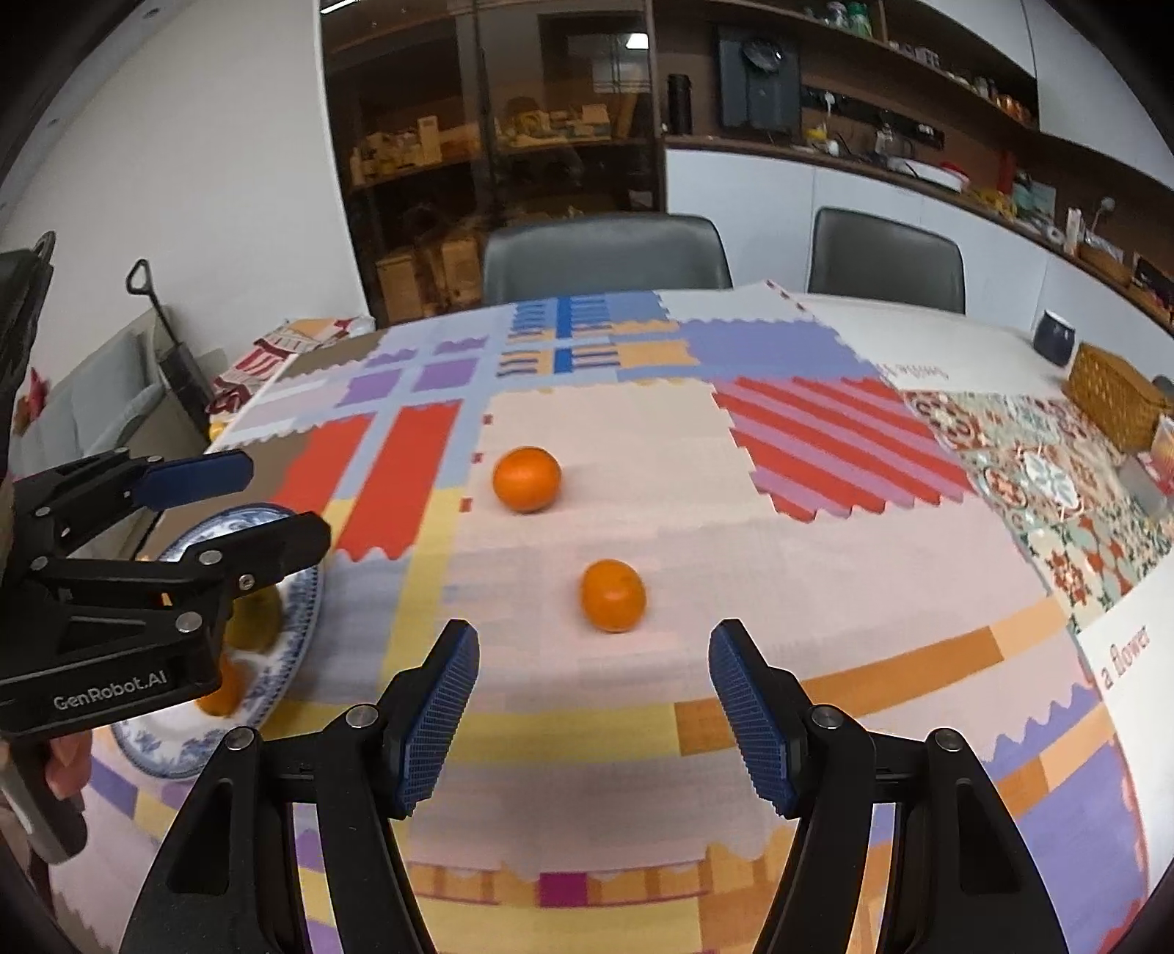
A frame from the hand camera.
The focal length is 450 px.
Operator: width of the smaller orange seen at [613, 597]? Give it in centimetres.
Robot: 2.9
Operator: The smaller orange seen at [613, 597] is how far from the camera? Give it in centimetres.
Robot: 19.4
